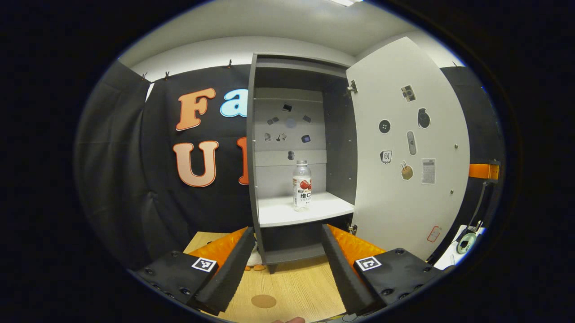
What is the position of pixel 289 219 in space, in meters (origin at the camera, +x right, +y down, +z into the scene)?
(0.009, 0.217, 0.463)

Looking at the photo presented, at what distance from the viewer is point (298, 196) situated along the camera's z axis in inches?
19.48

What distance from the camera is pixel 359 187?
471 millimetres

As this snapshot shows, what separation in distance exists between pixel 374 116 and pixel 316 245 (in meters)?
0.669

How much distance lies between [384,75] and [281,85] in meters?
0.500

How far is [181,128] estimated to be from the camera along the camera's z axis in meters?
0.726

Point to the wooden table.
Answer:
[296,282]

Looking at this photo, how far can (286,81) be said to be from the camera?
1.889 feet

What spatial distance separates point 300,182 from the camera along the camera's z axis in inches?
19.04

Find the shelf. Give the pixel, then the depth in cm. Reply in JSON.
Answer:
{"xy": [278, 213], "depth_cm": 51.4}

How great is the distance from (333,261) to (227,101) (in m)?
0.998

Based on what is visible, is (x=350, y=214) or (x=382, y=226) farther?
(x=350, y=214)

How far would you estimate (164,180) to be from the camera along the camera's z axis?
716mm

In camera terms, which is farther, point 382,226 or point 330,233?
point 382,226

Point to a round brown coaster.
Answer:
[263, 301]

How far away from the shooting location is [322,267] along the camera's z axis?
0.513 m

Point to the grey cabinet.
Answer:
[256,179]

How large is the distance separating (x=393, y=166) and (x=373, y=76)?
32.5 cm

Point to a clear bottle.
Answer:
(302, 184)

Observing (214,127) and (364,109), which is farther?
(214,127)

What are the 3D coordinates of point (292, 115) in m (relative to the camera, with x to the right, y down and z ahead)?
(0.032, -0.286, 0.700)

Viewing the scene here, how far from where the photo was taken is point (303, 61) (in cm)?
39.6
